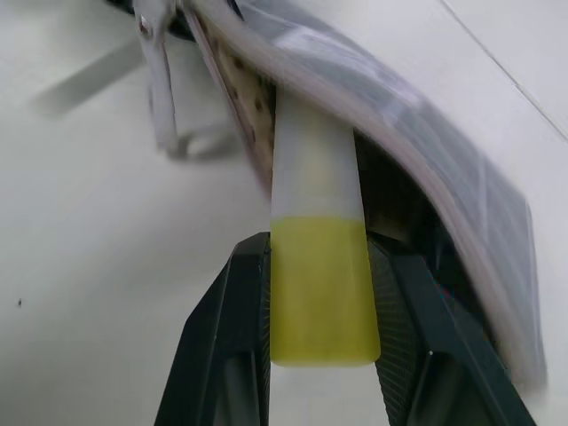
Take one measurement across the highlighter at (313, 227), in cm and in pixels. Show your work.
True span ≈ 2.4 cm
Endpoints: (271, 227), (365, 227)
Span in the image = 365 - 271 = 94 px
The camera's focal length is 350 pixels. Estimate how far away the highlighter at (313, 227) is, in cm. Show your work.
Distance = focal length × true span / span in the image = 350 × 2.4 / 94 = 8.9 cm
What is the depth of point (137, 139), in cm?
15.8
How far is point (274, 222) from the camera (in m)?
0.09
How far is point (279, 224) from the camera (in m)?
0.09
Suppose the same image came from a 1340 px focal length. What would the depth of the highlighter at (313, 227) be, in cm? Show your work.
Distance = focal length × true span / span in the image = 1340 × 2.4 / 94 = 34.2 cm
